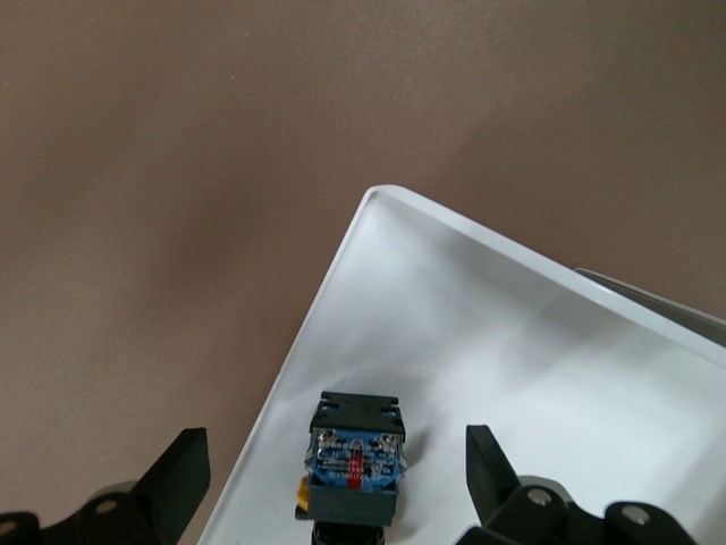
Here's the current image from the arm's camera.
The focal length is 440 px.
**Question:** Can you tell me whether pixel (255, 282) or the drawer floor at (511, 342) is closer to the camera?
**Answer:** The drawer floor at (511, 342)

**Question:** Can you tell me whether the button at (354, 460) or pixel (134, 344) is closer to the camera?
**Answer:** The button at (354, 460)

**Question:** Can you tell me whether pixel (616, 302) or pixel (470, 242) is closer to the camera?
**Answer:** Pixel (616, 302)

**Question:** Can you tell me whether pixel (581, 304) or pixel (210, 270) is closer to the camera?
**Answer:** Pixel (581, 304)

